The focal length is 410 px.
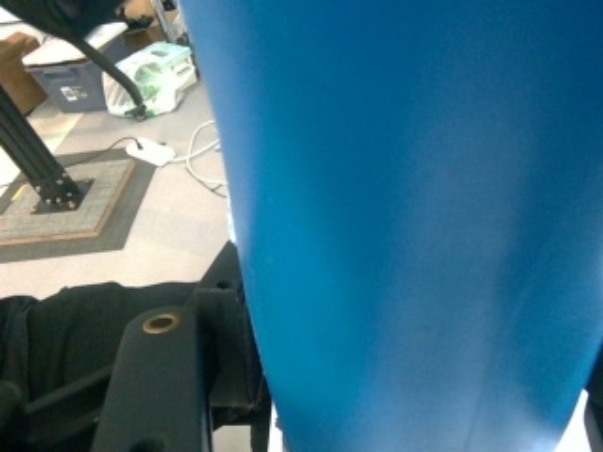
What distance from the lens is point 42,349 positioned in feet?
1.310

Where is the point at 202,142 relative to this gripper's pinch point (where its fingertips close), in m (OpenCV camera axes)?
(-0.418, -0.349, 1.604)

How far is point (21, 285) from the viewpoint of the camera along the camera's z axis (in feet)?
4.394

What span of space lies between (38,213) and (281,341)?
5.767 feet

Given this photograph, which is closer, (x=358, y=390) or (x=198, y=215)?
(x=358, y=390)

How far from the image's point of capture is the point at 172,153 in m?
1.676

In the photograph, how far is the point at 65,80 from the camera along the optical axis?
201.7 centimetres

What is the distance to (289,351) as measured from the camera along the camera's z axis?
0.206ft

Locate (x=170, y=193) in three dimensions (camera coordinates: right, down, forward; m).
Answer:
(-0.464, -0.118, 1.515)

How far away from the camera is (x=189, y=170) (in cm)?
159.2

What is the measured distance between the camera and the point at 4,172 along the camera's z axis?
1848 mm

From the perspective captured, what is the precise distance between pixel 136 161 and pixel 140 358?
1779 mm

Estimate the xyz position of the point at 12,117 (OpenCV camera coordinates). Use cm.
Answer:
(-89.1, -33.6, 134.9)

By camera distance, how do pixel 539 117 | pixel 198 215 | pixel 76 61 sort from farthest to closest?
1. pixel 76 61
2. pixel 198 215
3. pixel 539 117

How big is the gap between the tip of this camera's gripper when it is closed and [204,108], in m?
1.948

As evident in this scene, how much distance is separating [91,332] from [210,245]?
0.846 meters

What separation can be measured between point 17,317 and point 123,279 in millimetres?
903

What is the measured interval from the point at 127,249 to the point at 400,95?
1.427 m

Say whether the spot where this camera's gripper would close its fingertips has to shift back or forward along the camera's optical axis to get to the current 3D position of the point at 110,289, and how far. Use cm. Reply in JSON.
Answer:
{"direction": "forward", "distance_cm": 37.4}

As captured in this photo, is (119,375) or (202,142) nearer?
(119,375)

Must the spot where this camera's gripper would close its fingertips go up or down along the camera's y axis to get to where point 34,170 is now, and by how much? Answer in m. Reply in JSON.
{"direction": "up", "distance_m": 0.192}

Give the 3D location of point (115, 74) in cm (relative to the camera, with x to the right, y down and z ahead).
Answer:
(-79.0, -65.0, 182.6)

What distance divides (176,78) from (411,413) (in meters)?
2.154

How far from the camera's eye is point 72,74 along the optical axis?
198.7cm

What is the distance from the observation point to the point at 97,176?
1650 mm

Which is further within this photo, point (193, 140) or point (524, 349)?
point (193, 140)

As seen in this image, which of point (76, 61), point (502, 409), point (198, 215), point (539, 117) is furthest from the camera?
point (76, 61)
